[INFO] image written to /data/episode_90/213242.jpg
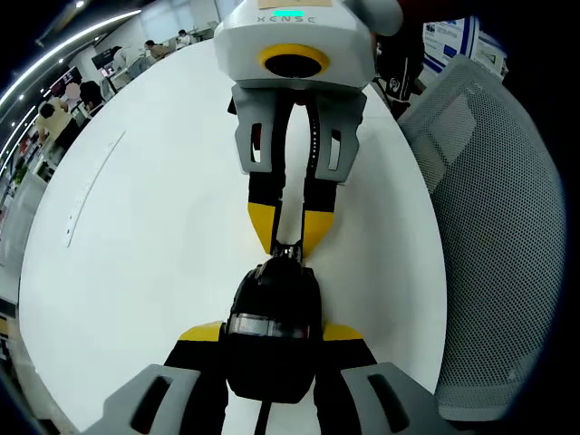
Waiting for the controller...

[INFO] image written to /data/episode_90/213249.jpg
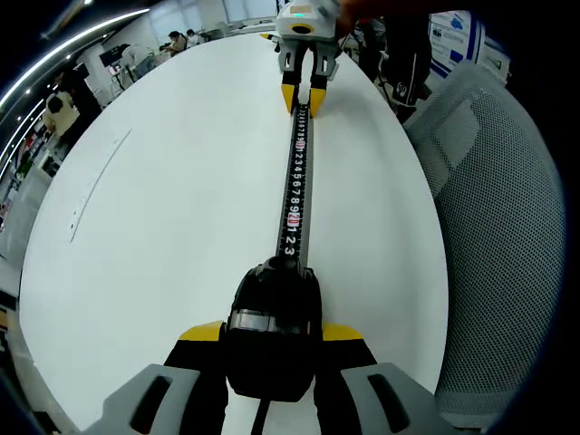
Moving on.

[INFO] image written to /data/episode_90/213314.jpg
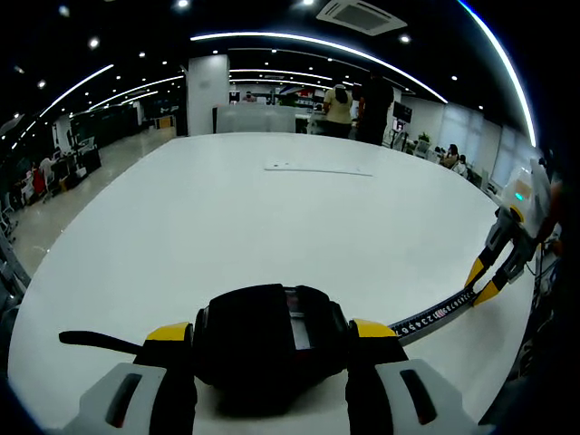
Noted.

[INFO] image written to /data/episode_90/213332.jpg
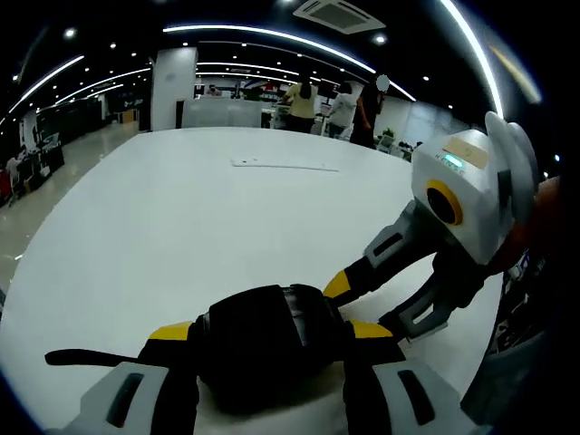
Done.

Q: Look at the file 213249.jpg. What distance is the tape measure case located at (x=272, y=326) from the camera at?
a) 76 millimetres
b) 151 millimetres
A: a
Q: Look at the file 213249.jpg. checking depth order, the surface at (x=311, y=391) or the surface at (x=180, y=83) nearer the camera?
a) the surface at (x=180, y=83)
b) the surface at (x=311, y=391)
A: b
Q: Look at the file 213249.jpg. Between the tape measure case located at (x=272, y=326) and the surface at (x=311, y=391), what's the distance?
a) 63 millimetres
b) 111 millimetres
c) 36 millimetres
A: b
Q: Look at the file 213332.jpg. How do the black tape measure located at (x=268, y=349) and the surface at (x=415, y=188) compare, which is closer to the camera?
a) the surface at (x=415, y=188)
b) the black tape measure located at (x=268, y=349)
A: b
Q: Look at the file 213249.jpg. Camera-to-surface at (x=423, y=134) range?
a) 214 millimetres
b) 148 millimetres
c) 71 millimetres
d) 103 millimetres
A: a
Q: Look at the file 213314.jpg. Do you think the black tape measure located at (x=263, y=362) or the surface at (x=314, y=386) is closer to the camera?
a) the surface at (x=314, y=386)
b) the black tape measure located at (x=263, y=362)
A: b
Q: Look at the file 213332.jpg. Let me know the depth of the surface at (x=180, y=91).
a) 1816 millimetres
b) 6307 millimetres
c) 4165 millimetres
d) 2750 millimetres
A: c
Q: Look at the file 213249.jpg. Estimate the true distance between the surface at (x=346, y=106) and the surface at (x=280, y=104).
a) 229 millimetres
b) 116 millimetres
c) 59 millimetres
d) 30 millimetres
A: b
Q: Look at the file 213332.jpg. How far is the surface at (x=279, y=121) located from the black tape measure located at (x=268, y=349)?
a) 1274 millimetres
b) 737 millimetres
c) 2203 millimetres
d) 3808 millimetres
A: d
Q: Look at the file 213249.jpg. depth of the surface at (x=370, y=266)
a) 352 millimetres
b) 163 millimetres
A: b
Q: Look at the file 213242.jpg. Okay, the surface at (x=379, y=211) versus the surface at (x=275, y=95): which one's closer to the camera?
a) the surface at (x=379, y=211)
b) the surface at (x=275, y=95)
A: b
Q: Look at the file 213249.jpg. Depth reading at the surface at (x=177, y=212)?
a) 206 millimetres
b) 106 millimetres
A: a
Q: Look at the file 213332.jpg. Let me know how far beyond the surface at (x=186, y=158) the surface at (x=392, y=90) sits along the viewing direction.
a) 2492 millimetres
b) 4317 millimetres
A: b
